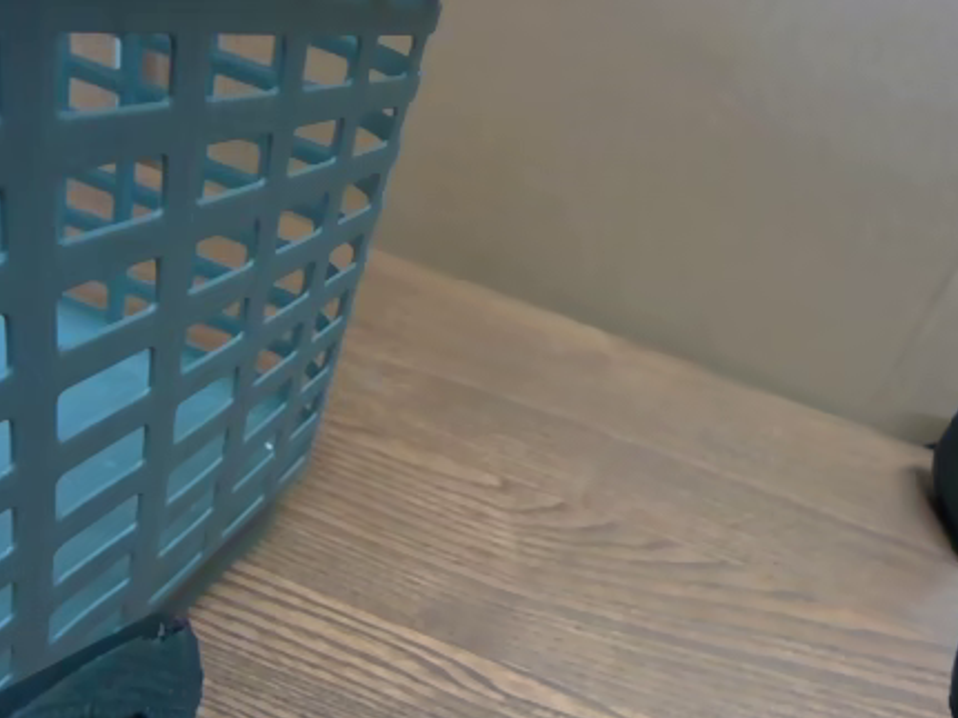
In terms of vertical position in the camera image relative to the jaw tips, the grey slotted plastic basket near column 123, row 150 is further up.
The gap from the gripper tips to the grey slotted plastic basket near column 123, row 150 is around 0.120 meters.
